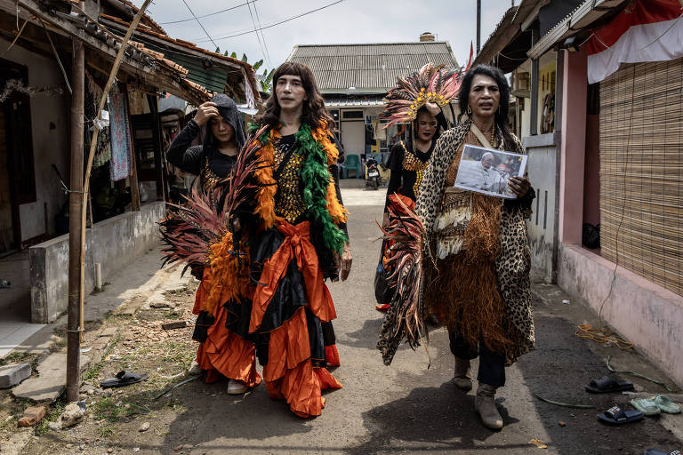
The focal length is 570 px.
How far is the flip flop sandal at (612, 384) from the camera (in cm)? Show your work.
Edge pixels: (584, 388), (633, 384)
Actual size: about 33.1 cm
Apparent size = sqrt((633 - 584)^2 + (388 - 384)^2) = 49 px
Depth = focal length * actual size / apparent size = 570 * 33.1 / 49 = 385.0 cm
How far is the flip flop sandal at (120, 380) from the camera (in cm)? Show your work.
Edge pixels: (99, 383), (146, 374)
Actual size: about 34.7 cm
Apparent size = sqrt((146 - 99)^2 + (383 - 374)^2) = 48 px
Depth = focal length * actual size / apparent size = 570 * 34.7 / 48 = 412.1 cm
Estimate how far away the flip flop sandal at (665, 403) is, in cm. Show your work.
Edge pixels: (655, 395), (680, 413)
Actual size: about 18.6 cm
Apparent size = sqrt((680 - 655)^2 + (413 - 395)^2) = 31 px
Depth = focal length * actual size / apparent size = 570 * 18.6 / 31 = 342.0 cm
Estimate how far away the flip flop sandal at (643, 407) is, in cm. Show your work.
Edge pixels: (633, 398), (658, 415)
Actual size: about 18.0 cm
Apparent size = sqrt((658 - 633)^2 + (415 - 398)^2) = 30 px
Depth = focal length * actual size / apparent size = 570 * 18.0 / 30 = 342.0 cm
